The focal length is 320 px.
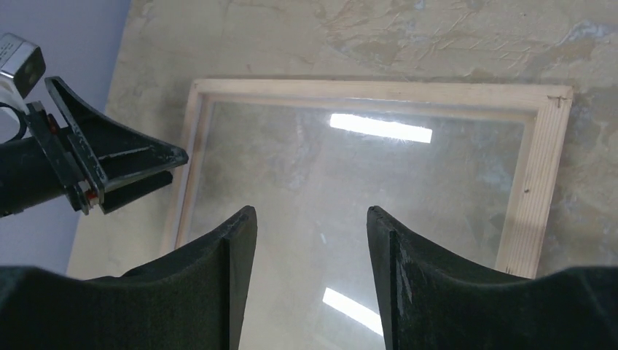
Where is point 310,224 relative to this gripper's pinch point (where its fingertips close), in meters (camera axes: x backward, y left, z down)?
(-0.127, 0.003, 0.024)

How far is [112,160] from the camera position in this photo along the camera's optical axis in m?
0.267

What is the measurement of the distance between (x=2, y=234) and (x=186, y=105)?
0.351m

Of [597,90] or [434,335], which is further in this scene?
[597,90]

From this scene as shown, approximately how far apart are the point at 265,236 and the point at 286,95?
13.2 centimetres

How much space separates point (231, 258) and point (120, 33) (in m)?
0.553

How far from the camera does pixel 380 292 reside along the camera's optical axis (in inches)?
4.75

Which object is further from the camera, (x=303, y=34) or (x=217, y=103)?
(x=217, y=103)

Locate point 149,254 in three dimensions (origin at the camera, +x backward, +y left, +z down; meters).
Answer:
(-0.389, 0.205, 0.091)

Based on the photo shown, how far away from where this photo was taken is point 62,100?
25.0cm

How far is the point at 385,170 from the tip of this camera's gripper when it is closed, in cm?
11.4

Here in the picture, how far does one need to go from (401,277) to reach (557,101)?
0.160 meters

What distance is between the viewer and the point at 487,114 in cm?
21.0

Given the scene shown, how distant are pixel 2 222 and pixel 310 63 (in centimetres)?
50.1

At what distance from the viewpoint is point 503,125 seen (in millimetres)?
208

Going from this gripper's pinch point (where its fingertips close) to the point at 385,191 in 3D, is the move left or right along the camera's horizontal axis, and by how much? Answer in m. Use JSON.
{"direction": "right", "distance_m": 0.056}

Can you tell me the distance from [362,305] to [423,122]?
14.8 cm

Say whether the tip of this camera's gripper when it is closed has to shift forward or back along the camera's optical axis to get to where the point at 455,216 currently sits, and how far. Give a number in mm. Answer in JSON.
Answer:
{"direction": "forward", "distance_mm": 69}

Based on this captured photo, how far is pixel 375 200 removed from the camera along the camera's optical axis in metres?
0.249

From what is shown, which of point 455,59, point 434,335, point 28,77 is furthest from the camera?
point 28,77

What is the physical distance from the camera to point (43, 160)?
255mm

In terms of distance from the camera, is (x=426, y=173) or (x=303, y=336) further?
(x=303, y=336)

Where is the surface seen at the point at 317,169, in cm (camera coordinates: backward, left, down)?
(-27.8, -0.2, -1.0)

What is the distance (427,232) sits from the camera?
22.7cm

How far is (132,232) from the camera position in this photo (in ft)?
1.354

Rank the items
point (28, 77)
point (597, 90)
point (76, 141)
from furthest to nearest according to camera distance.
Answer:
1. point (28, 77)
2. point (76, 141)
3. point (597, 90)

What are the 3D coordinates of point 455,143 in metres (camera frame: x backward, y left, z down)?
(-0.222, -0.099, -0.026)
